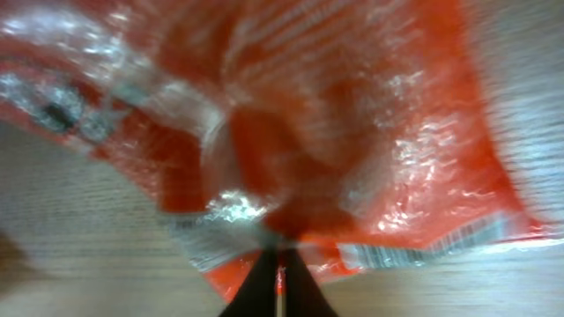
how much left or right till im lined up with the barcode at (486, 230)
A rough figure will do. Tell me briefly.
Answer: 3 inches right.
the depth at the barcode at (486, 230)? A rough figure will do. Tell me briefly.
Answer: It's about 4 inches away.
